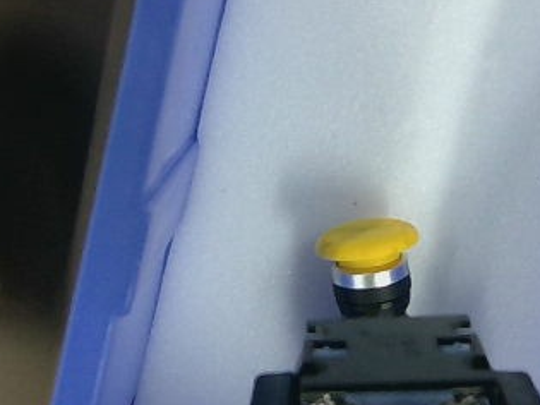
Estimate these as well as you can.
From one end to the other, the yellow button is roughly 3.7 centimetres.
